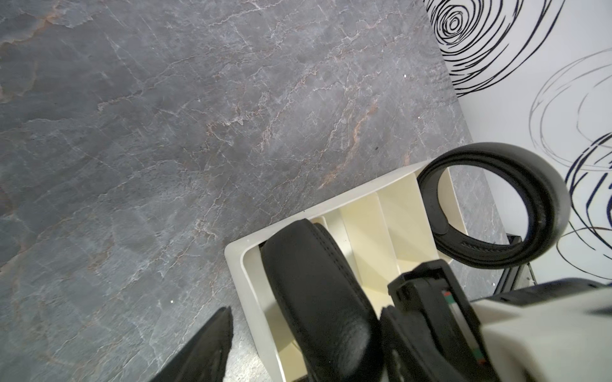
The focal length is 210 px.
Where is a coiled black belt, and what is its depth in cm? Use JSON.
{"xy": [536, 180], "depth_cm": 18.1}
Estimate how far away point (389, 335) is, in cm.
8.3
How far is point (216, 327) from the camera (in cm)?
8.0
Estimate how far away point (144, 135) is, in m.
0.18
